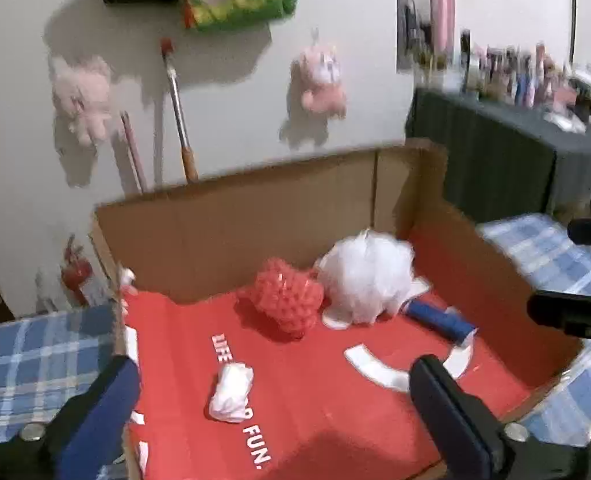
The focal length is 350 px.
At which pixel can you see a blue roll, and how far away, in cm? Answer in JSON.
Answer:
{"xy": [440, 321], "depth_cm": 32.5}

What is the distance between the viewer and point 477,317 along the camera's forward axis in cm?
33.3

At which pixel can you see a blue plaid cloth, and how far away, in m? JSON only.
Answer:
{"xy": [3, 380], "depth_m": 0.269}

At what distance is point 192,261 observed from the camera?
34.4 cm

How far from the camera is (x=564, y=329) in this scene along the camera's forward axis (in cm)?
12.6

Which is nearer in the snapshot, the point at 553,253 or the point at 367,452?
the point at 367,452

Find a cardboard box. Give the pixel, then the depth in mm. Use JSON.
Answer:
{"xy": [250, 213], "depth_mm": 343}

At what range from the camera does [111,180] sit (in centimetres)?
109.5

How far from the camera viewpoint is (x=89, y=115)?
0.863 meters

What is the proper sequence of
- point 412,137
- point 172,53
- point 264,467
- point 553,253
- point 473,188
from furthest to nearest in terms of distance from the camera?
point 412,137 → point 473,188 → point 172,53 → point 553,253 → point 264,467

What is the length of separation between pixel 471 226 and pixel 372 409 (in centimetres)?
21.5

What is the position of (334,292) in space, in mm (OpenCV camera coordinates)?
(38, 51, 342)

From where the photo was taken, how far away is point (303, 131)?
1.246 metres

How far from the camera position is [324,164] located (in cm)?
34.6

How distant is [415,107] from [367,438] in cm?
133.8

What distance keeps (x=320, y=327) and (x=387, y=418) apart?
0.115m

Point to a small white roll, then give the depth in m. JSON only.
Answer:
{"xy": [231, 392], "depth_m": 0.260}

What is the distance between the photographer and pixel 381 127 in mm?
1338

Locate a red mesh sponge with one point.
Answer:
[288, 302]

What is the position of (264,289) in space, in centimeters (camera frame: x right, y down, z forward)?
(-2.9, 4.6, 32.7)

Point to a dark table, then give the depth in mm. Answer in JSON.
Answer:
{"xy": [520, 156], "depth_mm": 871}

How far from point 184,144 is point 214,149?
0.198 metres
